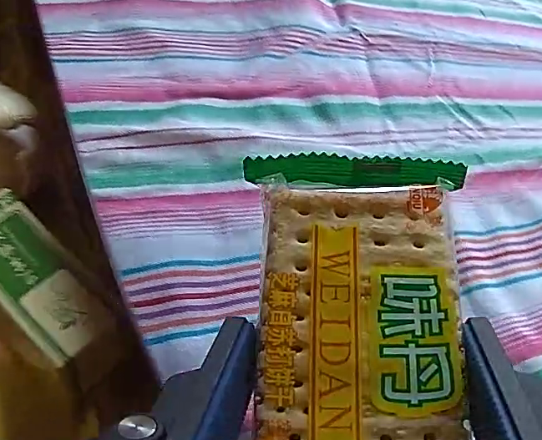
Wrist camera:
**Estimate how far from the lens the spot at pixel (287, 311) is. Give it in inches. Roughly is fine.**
5 in

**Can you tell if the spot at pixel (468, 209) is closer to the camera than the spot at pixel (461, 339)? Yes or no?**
no

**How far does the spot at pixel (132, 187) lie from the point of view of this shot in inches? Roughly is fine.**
9 in

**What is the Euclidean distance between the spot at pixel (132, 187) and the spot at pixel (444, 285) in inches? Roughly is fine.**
6 in

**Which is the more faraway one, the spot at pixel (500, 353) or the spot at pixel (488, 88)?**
the spot at pixel (488, 88)

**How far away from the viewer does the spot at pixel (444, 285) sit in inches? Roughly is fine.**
5 in

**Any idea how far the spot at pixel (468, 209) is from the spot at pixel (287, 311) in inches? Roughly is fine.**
6 in

